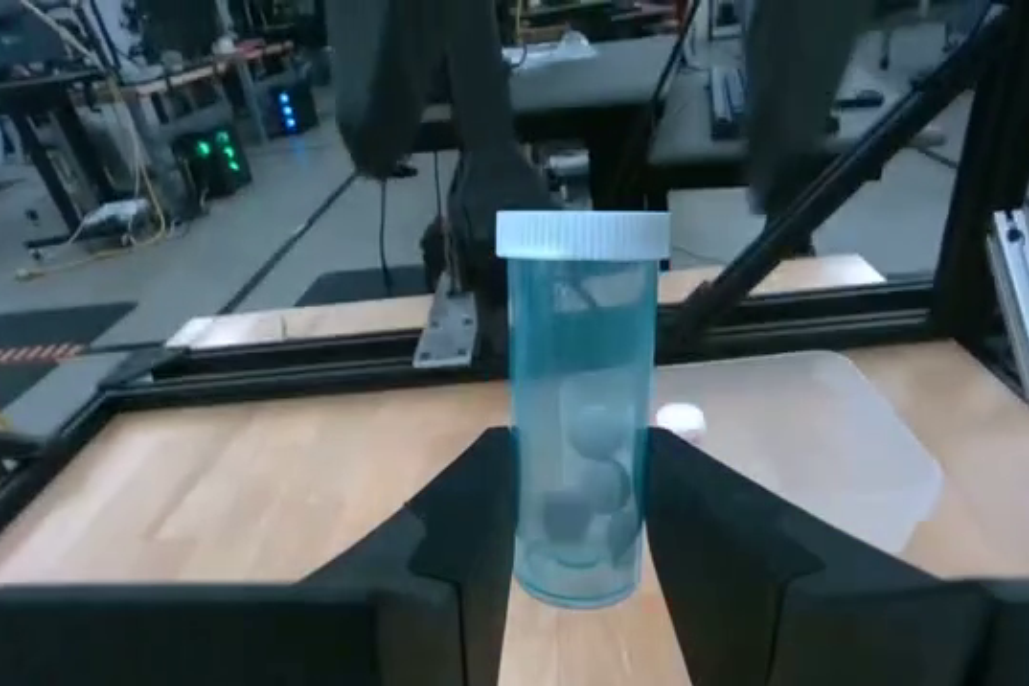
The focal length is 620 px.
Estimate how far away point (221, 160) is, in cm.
448.2
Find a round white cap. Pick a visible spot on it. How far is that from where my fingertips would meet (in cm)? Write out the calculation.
Where the fingertips would meet: at (581, 459), depth ≈ 11.0 cm
Round white cap: at (583, 236), depth ≈ 8.7 cm
Ahead = object depth − fingertip depth = 8.7 − 11.0 = -2.3 cm
Right of the fingertips ≈ -0.2 cm
Down from the fingertips ≈ -3.5 cm
Distance = √(ahead² + right² + down²) = √((-2.3)² + (-0.2)² + (-3.5)²) = 4.2 cm
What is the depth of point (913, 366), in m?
0.47
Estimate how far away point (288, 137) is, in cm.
582.5
